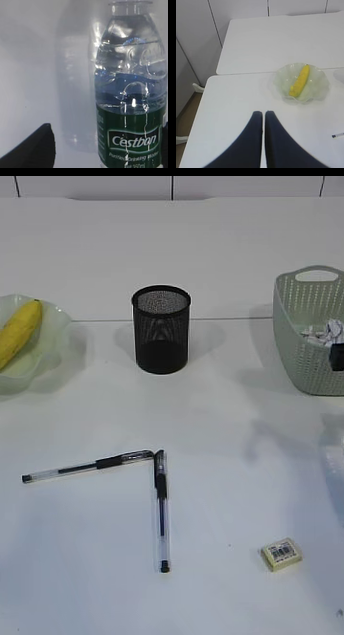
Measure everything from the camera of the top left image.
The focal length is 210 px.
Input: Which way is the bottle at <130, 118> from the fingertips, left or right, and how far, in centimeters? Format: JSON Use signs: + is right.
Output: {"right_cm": 1.8}
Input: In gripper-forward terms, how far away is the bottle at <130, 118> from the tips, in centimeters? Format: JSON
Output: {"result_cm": 3.4}
